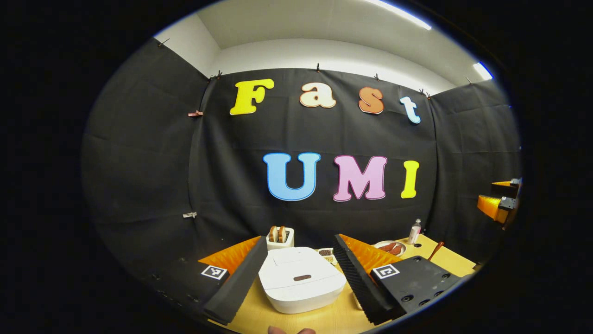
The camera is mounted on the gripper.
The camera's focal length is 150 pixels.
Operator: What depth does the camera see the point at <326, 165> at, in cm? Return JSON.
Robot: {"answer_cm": 84.4}
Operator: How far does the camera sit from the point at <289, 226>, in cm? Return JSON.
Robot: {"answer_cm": 82.7}
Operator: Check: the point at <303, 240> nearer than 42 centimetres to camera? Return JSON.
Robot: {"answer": false}
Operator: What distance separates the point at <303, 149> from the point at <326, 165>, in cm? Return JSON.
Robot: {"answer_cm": 17.3}
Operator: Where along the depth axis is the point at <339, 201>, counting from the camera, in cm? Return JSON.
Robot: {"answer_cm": 83.1}
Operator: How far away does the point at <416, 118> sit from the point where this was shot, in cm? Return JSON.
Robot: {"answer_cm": 73.4}
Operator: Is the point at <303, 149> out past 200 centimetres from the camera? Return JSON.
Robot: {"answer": false}
